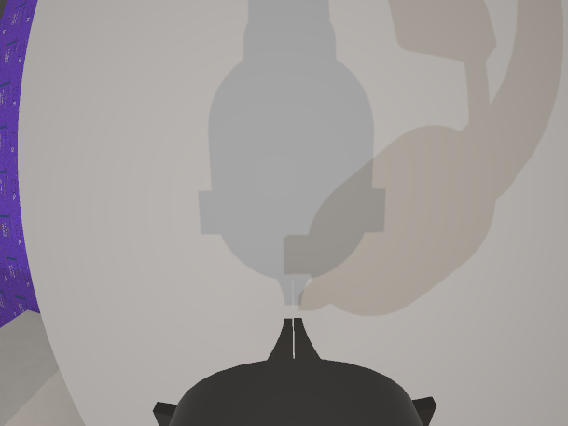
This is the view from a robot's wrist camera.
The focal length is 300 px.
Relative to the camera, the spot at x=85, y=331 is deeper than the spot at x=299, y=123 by 30 mm.
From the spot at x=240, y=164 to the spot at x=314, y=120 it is 47 mm.
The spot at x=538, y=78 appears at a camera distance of 141 mm.
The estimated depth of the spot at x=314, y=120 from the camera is 154 mm.
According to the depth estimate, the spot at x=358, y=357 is 179 mm from the camera.
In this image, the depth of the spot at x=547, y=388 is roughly 188 mm.
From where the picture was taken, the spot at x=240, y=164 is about 159 mm away.
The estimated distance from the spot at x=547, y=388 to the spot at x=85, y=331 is 445 mm.
